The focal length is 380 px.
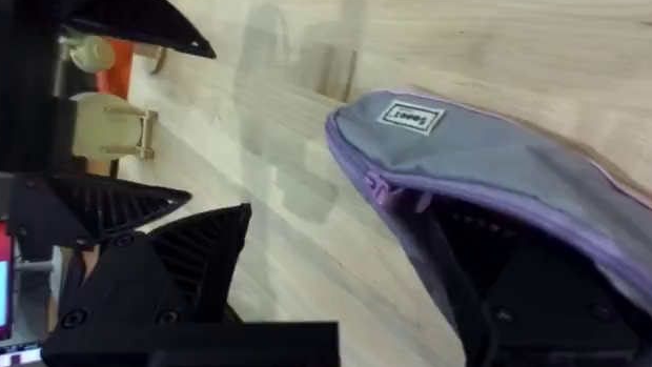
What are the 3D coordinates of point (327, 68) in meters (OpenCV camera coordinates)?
(0.002, -0.109, 0.365)

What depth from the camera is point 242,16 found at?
471 mm

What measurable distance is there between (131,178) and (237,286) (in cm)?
40.6

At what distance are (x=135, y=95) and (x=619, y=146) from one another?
0.767 metres

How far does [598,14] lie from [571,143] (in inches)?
2.86

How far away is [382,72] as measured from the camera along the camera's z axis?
318 millimetres

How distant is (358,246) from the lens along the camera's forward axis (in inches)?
13.35

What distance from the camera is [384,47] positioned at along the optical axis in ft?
1.036

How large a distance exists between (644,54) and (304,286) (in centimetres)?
32.1

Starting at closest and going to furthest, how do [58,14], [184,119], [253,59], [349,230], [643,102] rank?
[643,102]
[58,14]
[349,230]
[253,59]
[184,119]

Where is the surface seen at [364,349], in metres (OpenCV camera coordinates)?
(0.033, 0.144, 0.335)

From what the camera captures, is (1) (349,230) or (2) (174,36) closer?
(2) (174,36)

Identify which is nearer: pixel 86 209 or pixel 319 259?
pixel 86 209

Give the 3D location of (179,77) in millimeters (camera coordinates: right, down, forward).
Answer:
(-228, -165, 600)

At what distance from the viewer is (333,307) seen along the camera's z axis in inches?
14.23

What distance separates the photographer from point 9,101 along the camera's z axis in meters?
0.230

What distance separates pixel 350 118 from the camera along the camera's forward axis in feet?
0.828

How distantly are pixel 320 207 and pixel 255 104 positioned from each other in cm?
16.0

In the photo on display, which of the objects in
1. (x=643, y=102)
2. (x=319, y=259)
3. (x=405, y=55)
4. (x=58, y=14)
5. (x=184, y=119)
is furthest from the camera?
(x=184, y=119)

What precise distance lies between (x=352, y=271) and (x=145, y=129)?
1.665 feet

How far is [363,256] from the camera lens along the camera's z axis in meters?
0.334

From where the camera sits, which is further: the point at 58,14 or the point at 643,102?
the point at 58,14

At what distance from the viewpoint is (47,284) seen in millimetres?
2063
